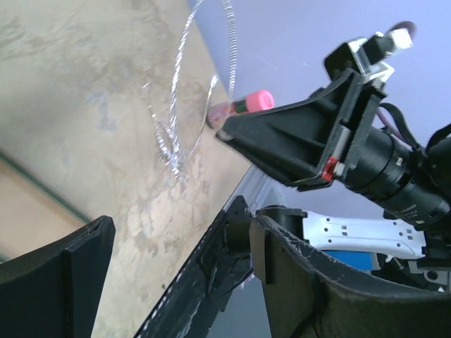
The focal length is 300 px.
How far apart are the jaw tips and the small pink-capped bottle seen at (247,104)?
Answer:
approximately 0.442 m
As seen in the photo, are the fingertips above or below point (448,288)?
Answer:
above
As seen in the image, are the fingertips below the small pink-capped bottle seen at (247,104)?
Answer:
yes
